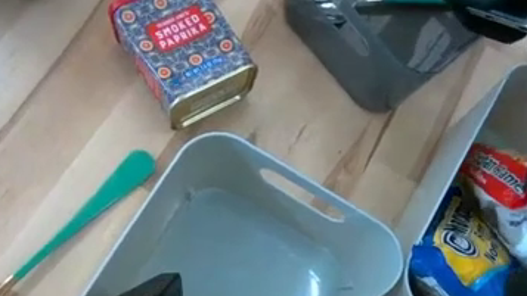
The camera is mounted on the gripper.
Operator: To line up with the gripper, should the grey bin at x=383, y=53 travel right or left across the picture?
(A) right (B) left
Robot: B
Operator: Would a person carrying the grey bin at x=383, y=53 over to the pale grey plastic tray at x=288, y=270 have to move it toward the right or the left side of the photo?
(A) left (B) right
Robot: A
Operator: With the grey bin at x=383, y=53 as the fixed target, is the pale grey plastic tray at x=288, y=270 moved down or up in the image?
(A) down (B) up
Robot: B
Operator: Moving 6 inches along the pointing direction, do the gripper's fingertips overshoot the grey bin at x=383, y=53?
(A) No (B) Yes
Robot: A
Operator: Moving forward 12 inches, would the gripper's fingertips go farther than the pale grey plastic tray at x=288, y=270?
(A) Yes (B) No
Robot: A
